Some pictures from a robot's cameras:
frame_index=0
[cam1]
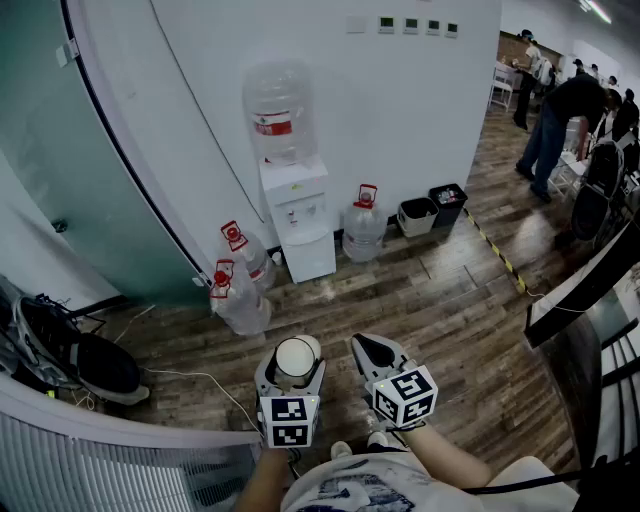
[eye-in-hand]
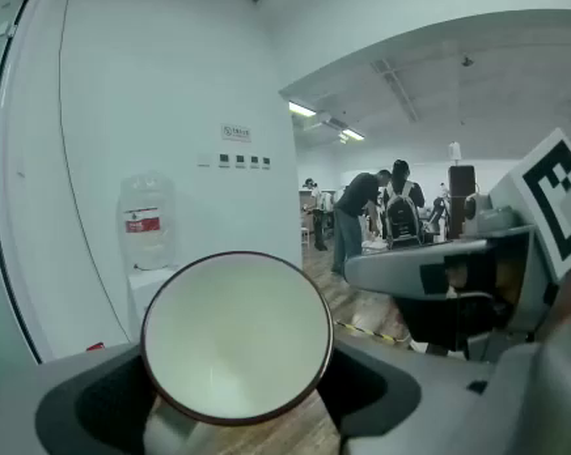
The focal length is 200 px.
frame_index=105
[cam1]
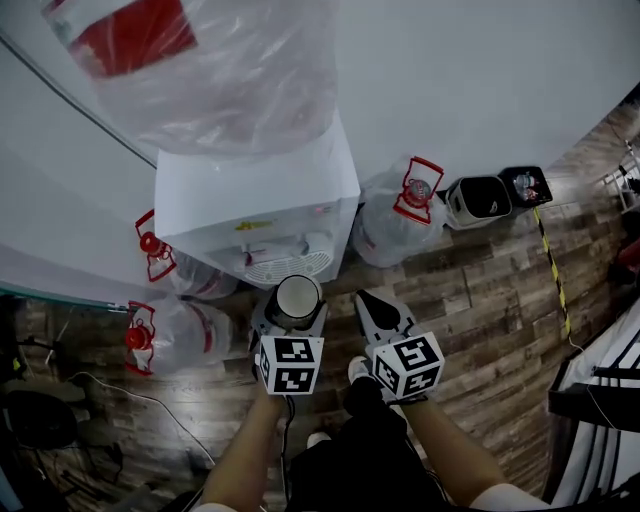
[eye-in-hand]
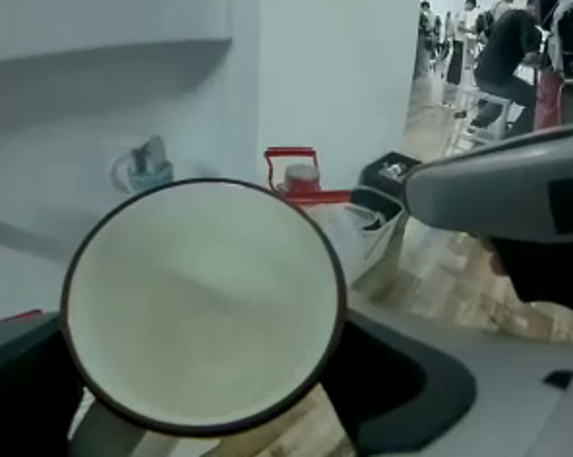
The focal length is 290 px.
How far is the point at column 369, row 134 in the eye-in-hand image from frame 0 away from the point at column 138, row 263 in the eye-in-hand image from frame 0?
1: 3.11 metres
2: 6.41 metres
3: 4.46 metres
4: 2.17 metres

2

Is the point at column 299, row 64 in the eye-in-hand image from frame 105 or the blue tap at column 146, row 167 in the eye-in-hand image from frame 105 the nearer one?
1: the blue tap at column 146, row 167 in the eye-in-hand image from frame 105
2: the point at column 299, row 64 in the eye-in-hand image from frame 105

1

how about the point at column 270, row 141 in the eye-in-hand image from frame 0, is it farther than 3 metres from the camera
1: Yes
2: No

2

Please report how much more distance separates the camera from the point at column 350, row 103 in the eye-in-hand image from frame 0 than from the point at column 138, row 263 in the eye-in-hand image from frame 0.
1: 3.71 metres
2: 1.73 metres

1

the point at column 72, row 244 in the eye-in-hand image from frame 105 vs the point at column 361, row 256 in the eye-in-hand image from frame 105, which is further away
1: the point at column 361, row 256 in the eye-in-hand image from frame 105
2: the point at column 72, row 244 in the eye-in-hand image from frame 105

1

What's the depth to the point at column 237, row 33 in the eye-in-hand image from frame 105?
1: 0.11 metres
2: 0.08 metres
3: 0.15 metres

3

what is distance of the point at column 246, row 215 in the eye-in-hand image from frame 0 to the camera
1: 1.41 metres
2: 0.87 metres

1

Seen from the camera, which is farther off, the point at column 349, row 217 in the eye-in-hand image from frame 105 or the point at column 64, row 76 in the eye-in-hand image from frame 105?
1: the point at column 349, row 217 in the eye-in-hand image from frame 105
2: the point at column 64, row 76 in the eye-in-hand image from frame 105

1

